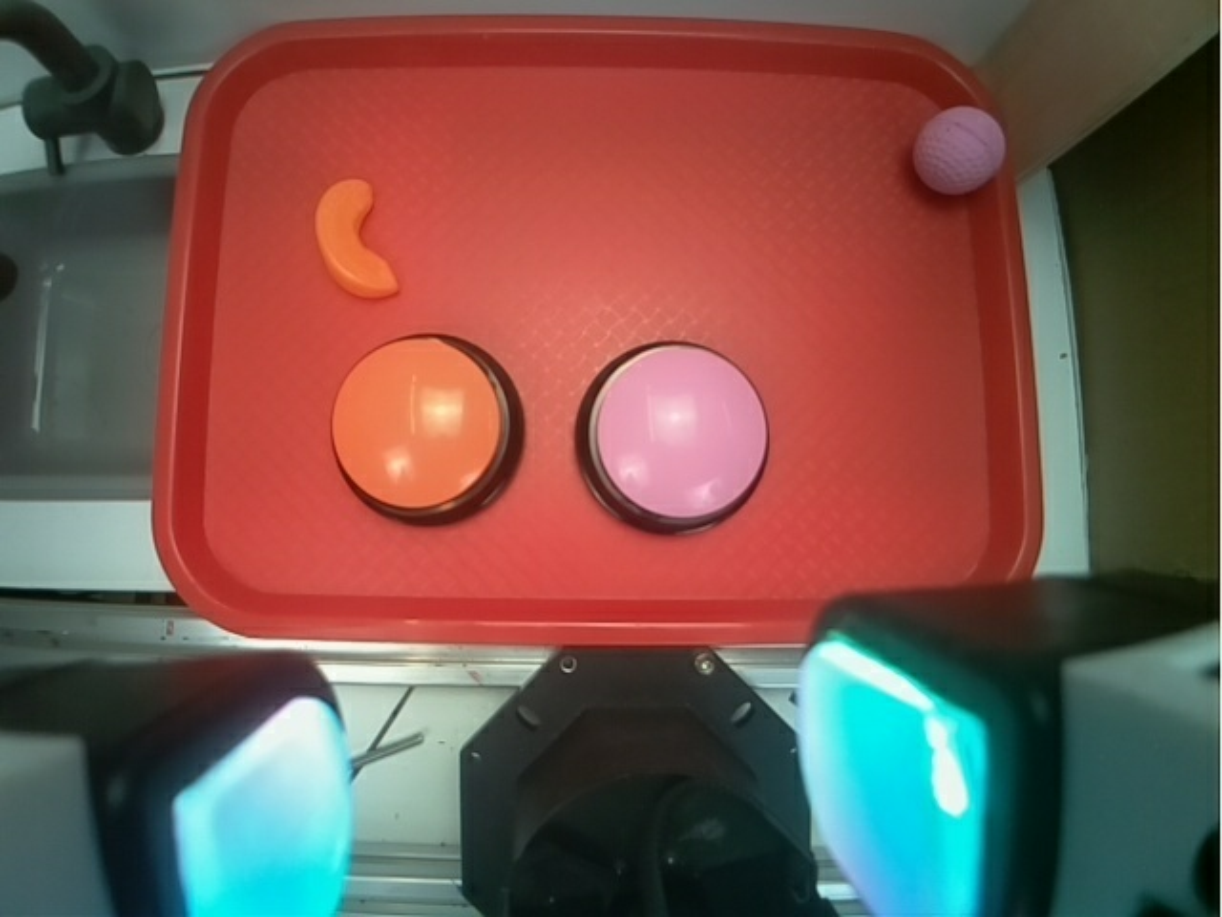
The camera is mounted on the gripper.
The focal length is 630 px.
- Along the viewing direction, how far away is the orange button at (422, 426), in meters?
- 0.266 m
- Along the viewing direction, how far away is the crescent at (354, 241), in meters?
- 0.291 m
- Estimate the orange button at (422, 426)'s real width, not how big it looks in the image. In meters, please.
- 0.080 m
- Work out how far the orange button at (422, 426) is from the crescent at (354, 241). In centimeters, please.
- 10.0 cm
